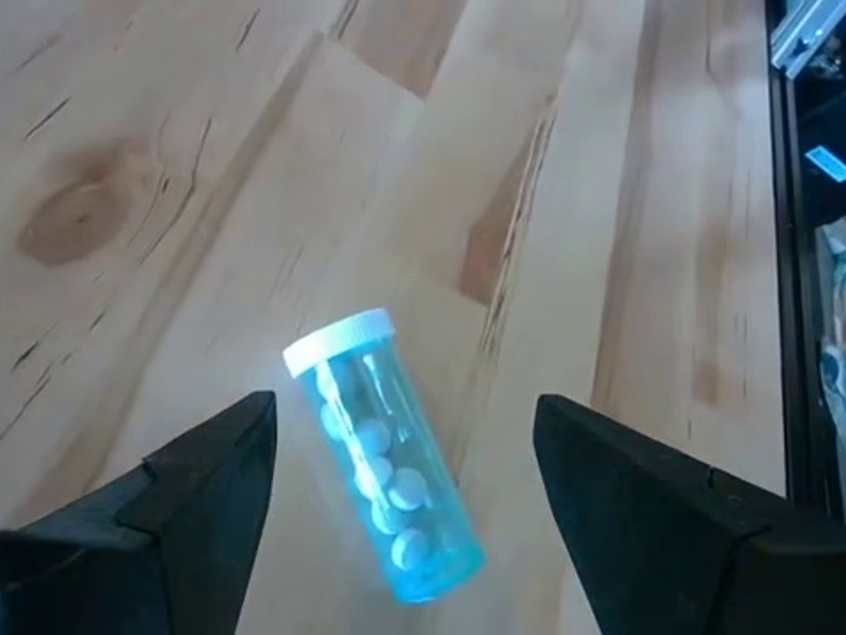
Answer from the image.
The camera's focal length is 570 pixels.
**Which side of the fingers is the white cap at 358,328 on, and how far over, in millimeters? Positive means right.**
-12

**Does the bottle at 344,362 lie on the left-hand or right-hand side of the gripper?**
left

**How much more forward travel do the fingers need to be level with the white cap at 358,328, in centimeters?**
2.5

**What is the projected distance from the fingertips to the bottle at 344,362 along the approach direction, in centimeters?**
2.2

